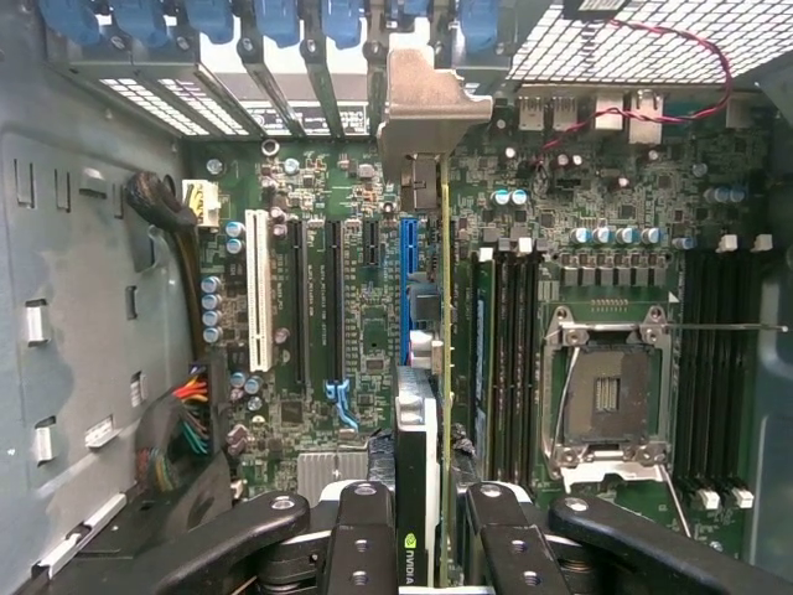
Could you tell me whether the open processor socket would fit into a gap 0.2 m wide?

Yes.

Report the depth value at the motherboard. Use meters.

0.274 m.

